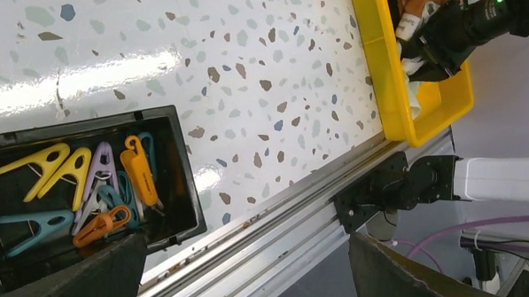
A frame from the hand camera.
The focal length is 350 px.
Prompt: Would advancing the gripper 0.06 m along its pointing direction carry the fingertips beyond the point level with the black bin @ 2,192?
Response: no

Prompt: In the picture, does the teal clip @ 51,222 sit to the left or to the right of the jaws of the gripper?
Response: left

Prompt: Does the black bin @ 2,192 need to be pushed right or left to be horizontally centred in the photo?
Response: right

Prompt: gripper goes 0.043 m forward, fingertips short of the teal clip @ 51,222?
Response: yes

